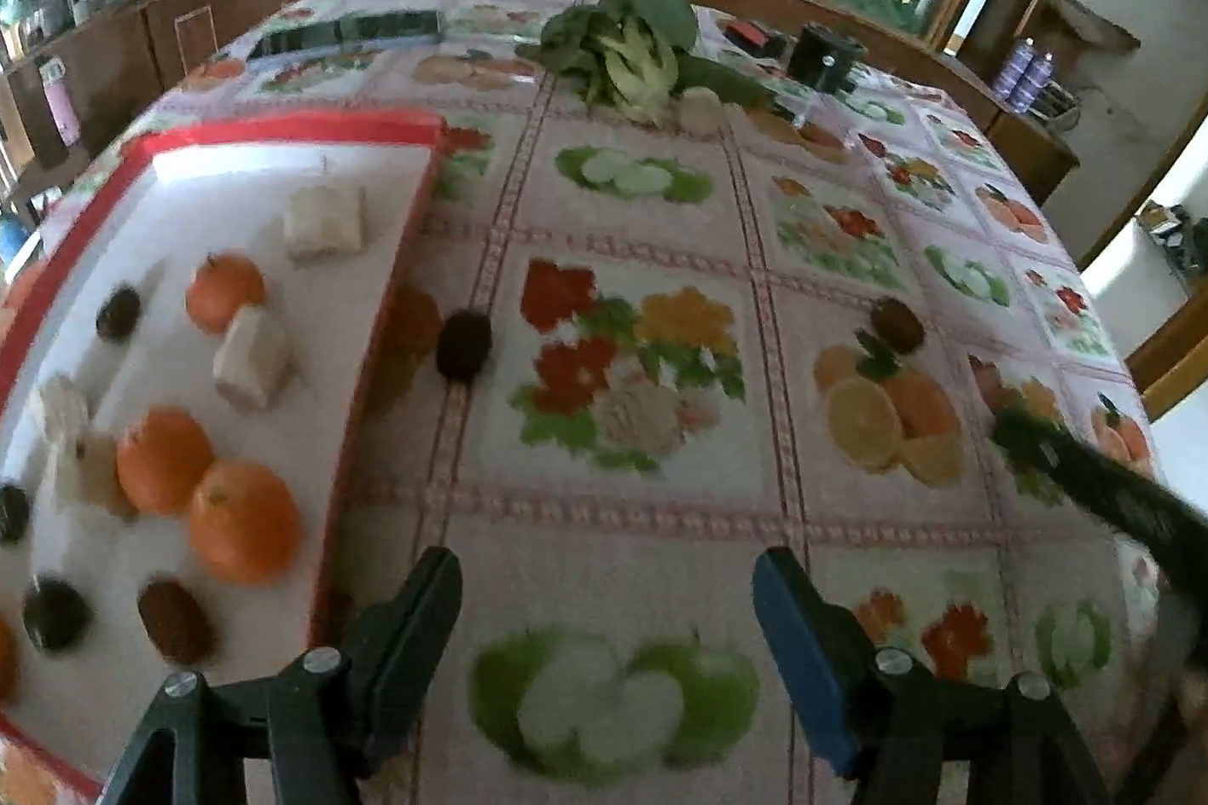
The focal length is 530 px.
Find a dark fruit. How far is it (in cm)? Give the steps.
Location: (465, 346)
Edges: (454, 382), (473, 308)
Apparent size = √((473 - 454)² + (382 - 308)²) = 76 px
True size ≈ 2.7 cm
Distance = focal length · true size / apparent size = 530 · 2.7 / 76 = 18.8 cm
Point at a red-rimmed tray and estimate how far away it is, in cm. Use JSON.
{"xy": [290, 126], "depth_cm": 20.4}
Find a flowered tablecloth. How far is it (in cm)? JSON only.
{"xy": [614, 504], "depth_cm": 16.7}
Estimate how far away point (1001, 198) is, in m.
0.367
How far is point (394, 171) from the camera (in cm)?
22.5
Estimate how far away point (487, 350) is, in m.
0.179
